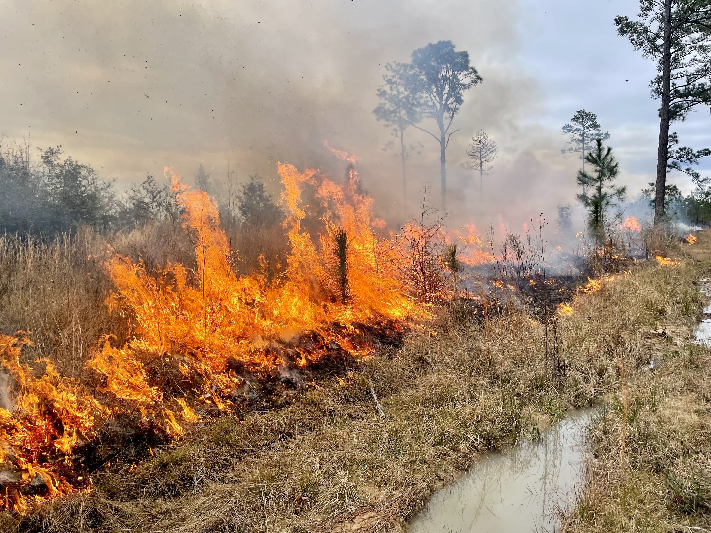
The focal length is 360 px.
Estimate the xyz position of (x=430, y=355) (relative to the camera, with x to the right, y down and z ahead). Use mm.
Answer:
(1335, 1584, 6508)

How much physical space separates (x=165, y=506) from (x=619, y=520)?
3852mm

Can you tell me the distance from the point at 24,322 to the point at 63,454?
2.43 m

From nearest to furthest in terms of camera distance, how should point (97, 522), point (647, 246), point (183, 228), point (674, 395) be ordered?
point (97, 522), point (674, 395), point (183, 228), point (647, 246)

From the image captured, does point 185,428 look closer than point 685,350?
Yes

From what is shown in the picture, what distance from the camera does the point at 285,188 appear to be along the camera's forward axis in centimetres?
1054

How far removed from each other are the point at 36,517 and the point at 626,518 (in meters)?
4.86

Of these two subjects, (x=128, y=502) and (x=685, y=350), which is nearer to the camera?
(x=128, y=502)

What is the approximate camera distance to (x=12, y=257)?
6098 mm

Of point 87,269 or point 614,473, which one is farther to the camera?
point 87,269

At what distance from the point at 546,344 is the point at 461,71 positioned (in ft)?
63.4

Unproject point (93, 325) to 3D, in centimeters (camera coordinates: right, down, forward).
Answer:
(-391, 89, 545)

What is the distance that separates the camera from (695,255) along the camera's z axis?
15.7m

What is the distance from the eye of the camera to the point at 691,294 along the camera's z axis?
354 inches

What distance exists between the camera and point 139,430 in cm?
427

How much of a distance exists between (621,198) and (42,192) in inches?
1118

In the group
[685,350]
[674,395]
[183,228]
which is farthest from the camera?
[183,228]

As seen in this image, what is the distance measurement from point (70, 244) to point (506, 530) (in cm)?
804

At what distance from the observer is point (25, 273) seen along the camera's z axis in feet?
18.8

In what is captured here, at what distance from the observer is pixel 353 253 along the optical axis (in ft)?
30.2

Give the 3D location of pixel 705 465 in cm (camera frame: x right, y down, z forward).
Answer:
(318, 181, 332)

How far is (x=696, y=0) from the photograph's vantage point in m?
14.8

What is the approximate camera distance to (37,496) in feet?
10.8
